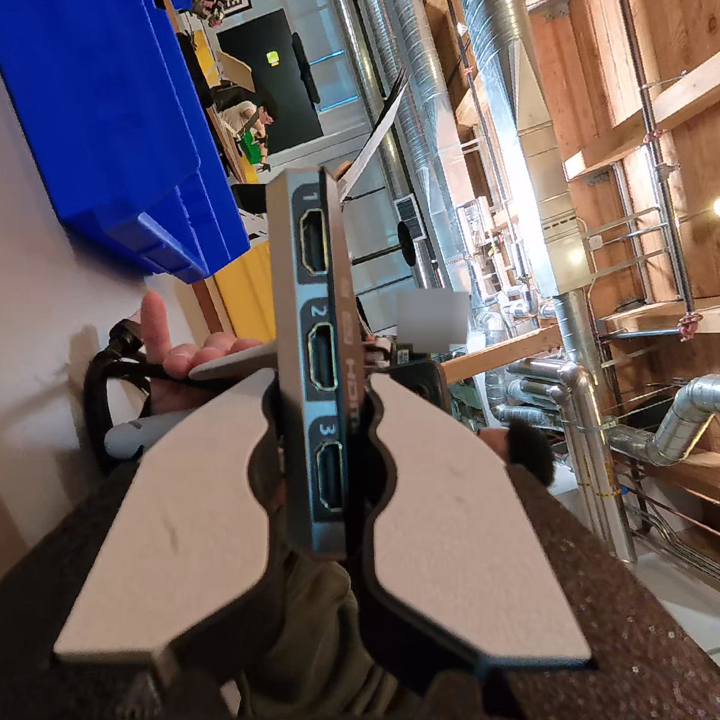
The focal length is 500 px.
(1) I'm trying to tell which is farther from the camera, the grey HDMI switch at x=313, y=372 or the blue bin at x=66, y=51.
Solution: The blue bin
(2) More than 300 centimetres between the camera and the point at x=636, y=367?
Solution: Yes
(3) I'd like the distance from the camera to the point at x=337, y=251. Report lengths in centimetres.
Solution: 11.4 centimetres
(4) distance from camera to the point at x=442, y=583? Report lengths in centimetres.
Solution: 6.9 centimetres
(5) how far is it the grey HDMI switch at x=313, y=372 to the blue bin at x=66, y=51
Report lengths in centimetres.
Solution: 34.0 centimetres
